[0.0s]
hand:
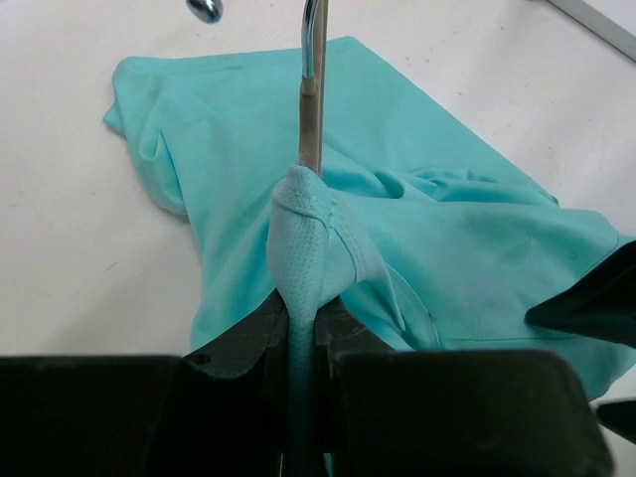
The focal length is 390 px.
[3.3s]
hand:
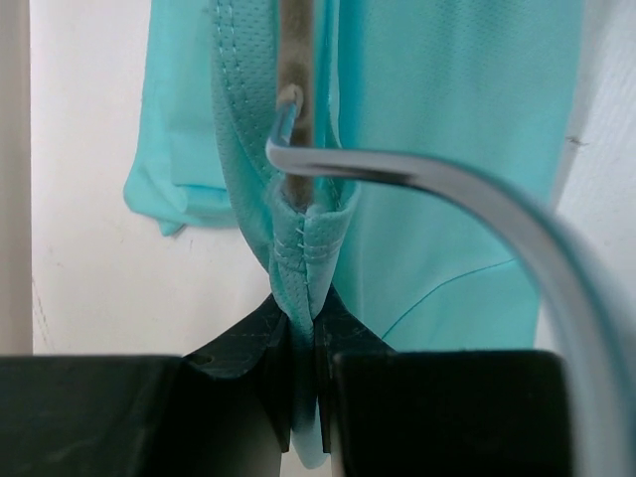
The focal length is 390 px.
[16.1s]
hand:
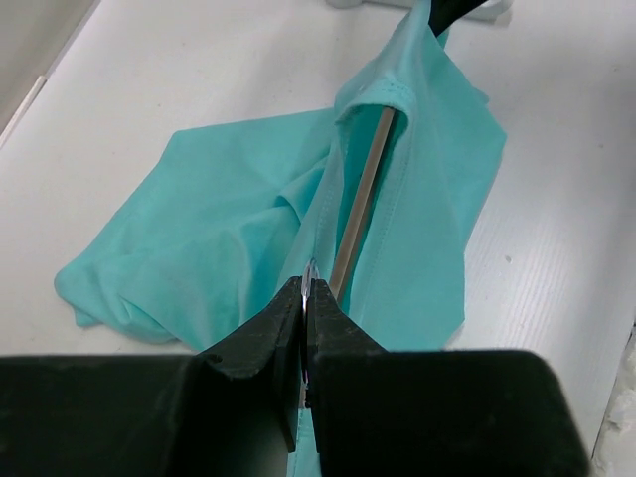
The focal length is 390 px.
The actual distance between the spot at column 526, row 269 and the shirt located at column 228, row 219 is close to 29cm.
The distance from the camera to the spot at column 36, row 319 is 41cm.
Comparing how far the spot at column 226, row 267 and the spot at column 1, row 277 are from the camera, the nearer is the spot at column 226, row 267.
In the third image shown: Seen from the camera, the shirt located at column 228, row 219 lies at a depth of 40cm.
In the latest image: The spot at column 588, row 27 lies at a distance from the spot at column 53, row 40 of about 65cm.
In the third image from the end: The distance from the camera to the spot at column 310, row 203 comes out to 12cm.
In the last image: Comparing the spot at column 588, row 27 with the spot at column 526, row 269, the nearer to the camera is the spot at column 526, row 269.
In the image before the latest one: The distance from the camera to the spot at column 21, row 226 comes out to 49cm.
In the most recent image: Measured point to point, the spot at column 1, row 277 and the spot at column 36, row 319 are 7cm apart.
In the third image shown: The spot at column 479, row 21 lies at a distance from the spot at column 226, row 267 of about 39cm.
